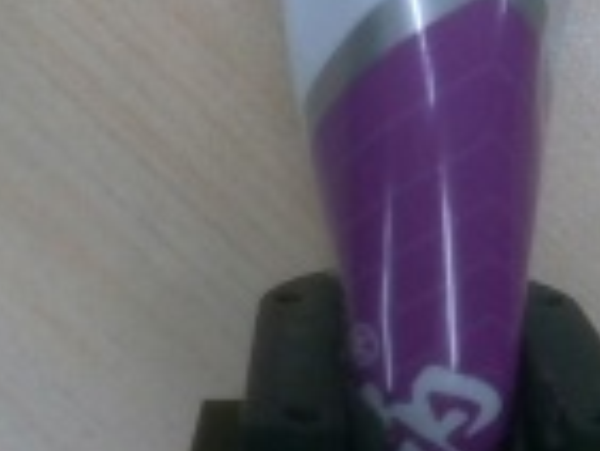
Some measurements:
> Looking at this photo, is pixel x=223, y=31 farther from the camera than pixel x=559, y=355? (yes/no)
Yes.
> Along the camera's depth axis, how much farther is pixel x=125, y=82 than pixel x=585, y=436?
About 1.9 inches.
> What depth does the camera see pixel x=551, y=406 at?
About 2.9 inches.
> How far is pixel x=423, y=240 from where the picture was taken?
About 3.1 inches.
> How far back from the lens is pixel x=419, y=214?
About 3.1 inches.
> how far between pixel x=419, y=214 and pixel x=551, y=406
About 0.8 inches.
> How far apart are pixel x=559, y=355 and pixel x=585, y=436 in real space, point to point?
About 0.5 inches.
